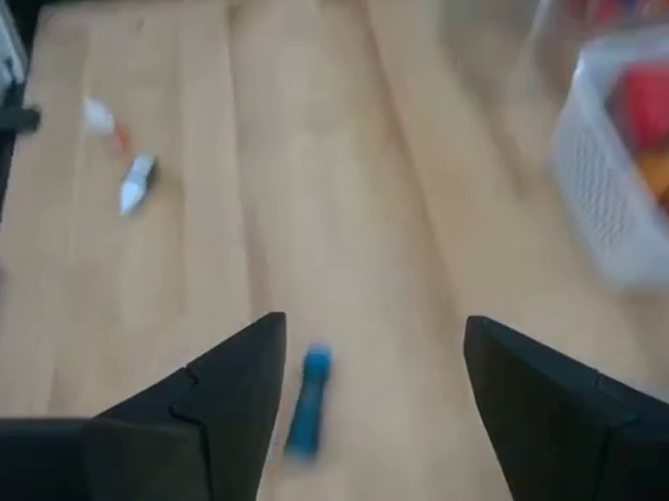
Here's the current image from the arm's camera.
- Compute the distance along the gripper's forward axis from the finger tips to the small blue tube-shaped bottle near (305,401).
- Approx. 12.9 cm
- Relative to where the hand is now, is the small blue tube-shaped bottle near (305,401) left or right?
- Left
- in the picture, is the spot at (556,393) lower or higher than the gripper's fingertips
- Lower
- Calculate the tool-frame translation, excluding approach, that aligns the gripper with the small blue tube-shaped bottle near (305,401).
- Left: 3.3 cm / down: 12.5 cm
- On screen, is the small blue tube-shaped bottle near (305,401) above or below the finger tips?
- Below
